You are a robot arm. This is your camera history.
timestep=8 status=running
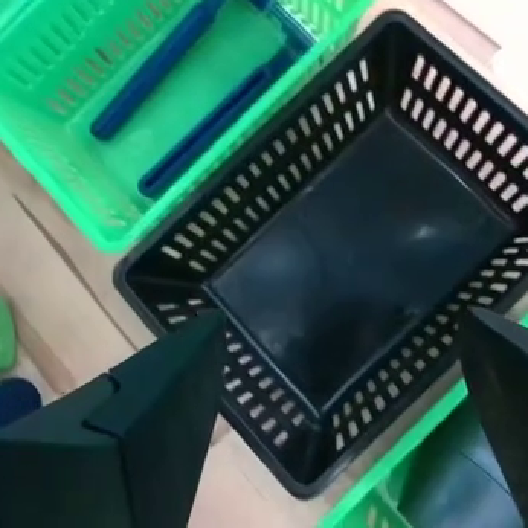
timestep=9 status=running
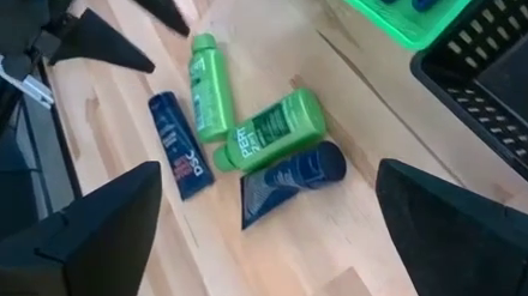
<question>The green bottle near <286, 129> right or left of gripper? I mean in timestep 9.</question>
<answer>Right</answer>
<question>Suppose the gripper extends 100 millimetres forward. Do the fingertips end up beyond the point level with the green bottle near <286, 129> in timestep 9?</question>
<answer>Nope</answer>
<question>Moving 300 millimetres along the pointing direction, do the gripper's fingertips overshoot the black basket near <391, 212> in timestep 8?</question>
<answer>Yep</answer>
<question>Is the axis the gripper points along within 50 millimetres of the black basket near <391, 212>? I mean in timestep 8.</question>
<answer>Yep</answer>
